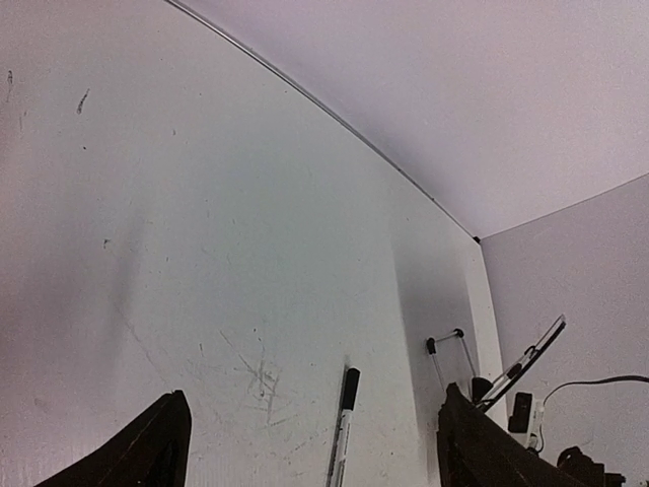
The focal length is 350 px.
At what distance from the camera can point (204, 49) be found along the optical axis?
1.080 feet

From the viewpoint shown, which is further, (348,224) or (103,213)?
(348,224)

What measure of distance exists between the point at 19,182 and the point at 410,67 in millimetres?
493

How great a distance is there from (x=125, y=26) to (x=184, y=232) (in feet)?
0.710

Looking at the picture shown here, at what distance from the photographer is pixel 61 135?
0.619 ft

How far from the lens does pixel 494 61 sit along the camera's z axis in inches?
17.06

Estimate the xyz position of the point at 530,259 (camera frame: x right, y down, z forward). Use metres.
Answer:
(0.596, 0.061, 0.830)

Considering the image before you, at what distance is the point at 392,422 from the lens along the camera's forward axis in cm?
35.2

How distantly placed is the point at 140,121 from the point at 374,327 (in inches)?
12.66

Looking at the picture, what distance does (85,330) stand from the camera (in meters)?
0.169

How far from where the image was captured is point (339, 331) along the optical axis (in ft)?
1.111

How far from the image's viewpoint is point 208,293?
9.61 inches

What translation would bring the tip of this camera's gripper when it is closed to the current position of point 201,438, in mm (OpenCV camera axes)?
(-77, 83, 102)

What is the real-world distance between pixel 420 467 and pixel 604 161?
76.9cm

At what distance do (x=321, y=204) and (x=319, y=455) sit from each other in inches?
10.34

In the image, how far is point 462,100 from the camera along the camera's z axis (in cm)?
51.0

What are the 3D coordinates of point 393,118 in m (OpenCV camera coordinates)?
(0.132, -0.202, 0.552)

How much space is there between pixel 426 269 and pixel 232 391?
1.353 ft

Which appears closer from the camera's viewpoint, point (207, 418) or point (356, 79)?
point (207, 418)

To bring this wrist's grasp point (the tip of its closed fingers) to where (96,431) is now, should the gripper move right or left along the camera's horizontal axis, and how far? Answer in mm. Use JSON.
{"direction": "left", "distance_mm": 127}

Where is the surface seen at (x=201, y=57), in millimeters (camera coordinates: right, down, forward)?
(-122, -192, 322)

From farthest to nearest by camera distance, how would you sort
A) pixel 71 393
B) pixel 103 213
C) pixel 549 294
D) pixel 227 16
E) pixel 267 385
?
pixel 549 294
pixel 227 16
pixel 267 385
pixel 103 213
pixel 71 393

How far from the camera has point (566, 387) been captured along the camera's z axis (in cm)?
64.7

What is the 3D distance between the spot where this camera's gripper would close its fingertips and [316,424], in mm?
211

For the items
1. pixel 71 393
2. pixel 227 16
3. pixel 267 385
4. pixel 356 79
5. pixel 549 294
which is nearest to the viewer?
pixel 71 393

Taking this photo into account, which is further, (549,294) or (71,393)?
(549,294)

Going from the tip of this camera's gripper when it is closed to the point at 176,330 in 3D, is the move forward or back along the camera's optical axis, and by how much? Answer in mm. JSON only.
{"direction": "forward", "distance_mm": 122}
